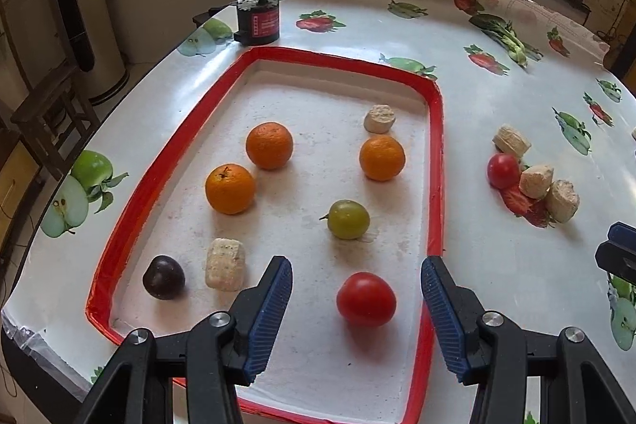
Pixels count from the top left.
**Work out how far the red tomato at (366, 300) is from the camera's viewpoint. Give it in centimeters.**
approximately 14.8cm

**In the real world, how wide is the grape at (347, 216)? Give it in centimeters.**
approximately 2.7cm

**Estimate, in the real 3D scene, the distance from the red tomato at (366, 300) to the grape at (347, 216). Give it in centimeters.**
approximately 5.6cm

